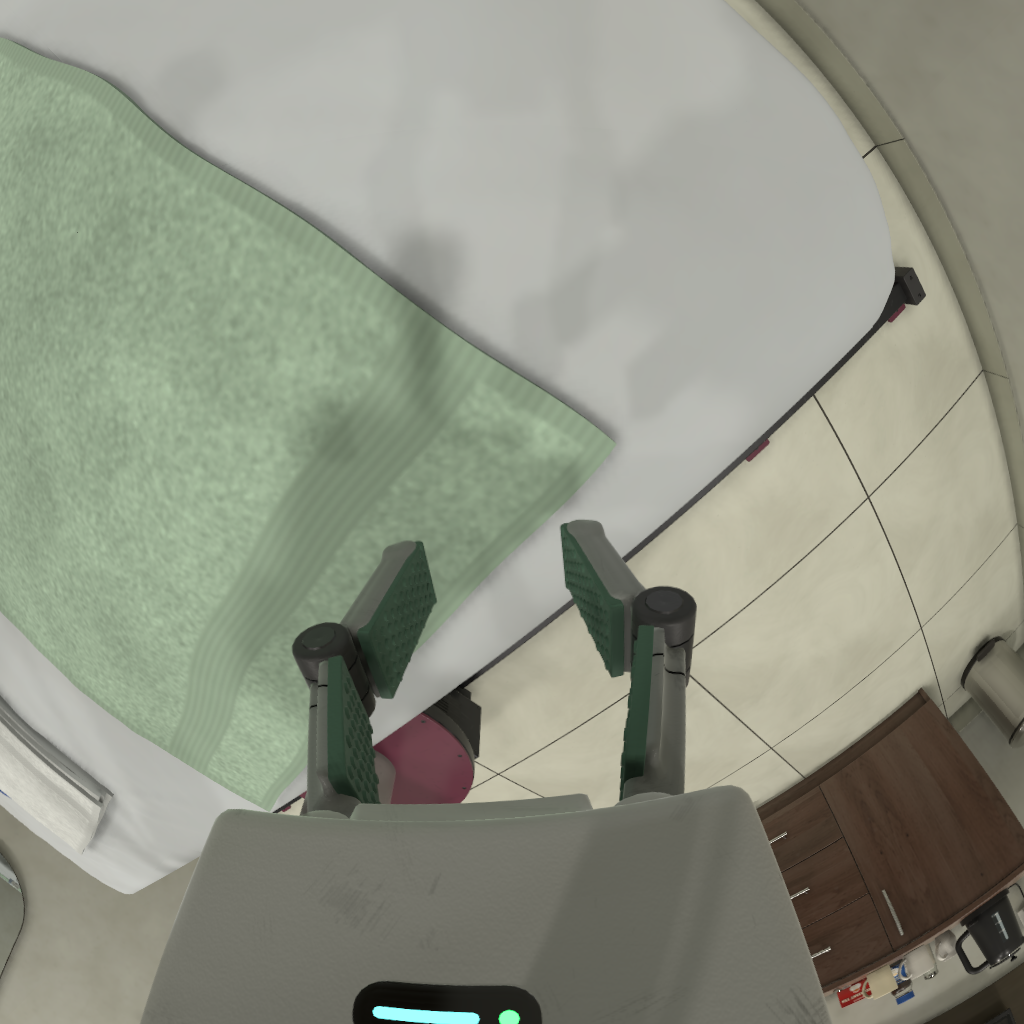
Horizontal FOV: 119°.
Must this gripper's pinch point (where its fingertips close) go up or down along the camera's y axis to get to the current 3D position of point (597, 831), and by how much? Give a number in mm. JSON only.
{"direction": "down", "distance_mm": 17}

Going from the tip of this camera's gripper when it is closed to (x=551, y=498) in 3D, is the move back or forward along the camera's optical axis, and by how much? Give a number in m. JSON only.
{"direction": "forward", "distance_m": 0.069}

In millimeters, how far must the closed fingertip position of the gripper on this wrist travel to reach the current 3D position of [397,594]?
35

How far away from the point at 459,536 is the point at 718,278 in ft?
0.56

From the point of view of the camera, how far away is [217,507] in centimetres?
22.7

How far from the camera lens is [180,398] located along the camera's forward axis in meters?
0.20

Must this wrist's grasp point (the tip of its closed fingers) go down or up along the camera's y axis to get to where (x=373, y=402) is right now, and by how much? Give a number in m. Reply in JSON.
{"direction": "up", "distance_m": 0.069}

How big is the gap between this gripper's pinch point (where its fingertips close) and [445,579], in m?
0.09

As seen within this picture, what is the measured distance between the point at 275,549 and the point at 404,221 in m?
0.17

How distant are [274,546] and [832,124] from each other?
1.176ft

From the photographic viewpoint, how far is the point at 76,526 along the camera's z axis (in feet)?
0.76

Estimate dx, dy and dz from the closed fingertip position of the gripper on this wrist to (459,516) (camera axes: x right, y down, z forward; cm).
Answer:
(-2.0, -1.9, 7.4)

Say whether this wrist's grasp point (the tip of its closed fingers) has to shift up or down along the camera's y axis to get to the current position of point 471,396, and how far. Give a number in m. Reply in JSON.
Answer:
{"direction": "up", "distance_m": 0.071}

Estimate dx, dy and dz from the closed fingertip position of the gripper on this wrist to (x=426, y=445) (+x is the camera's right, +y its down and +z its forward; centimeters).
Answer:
(-3.3, -5.1, 6.0)

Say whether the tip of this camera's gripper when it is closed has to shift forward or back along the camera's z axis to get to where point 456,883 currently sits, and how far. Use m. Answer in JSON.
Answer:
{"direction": "back", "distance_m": 0.112}

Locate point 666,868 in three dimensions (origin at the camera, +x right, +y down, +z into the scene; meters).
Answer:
(0.017, 0.040, 0.043)

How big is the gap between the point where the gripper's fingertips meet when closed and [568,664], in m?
0.99

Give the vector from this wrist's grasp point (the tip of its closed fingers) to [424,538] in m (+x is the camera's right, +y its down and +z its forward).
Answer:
(-0.037, -0.008, 0.079)

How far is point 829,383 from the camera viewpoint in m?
0.81

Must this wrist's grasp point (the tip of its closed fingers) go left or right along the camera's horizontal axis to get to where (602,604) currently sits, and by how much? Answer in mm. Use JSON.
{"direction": "right", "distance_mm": 28}
